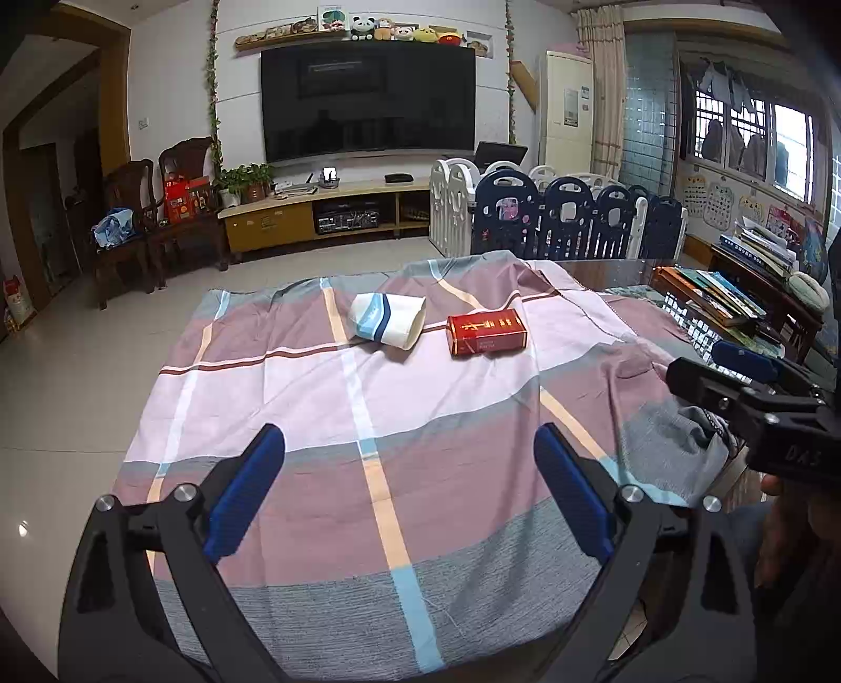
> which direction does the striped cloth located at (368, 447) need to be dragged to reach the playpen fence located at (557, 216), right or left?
right
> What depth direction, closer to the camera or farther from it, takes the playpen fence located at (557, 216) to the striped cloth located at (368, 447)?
closer
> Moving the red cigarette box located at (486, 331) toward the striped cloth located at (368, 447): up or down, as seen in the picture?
down
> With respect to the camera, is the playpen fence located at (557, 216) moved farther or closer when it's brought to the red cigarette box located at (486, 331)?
closer
